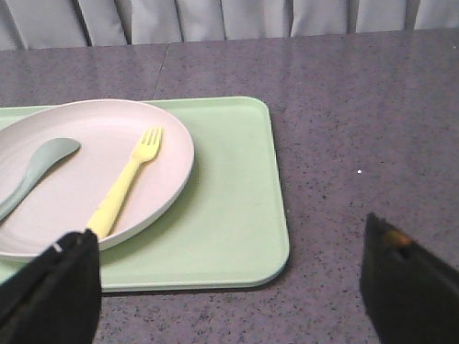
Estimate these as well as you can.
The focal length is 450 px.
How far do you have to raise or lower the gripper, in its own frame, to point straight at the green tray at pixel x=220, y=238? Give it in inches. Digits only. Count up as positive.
-5.5
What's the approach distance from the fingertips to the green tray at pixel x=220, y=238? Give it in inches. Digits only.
8.9
